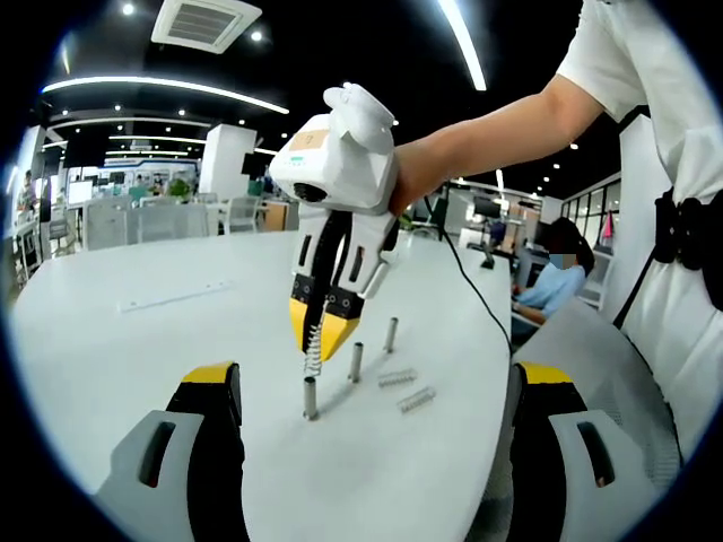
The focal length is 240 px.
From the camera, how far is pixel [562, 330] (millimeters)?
276 mm
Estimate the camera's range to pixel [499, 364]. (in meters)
0.355 m
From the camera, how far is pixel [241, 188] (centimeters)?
466.8 cm
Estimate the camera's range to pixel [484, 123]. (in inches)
7.4 in
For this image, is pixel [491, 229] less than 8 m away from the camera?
yes
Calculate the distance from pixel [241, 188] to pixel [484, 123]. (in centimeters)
568.2 cm
